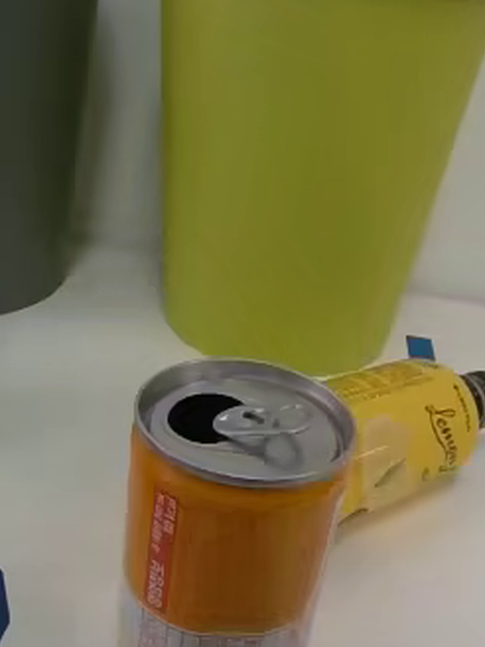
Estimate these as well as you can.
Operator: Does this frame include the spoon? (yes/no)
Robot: No
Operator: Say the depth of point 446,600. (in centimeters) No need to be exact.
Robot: 32
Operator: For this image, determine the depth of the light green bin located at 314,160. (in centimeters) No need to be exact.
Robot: 41
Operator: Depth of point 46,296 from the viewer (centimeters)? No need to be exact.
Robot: 53
